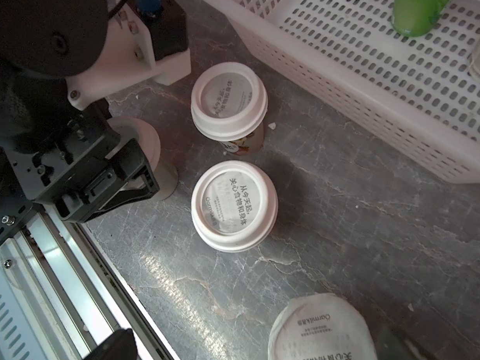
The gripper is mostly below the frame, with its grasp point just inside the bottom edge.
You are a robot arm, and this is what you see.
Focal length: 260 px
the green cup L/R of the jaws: right
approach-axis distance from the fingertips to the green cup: 25 centimeters
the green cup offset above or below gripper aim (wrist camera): up by 13 centimeters
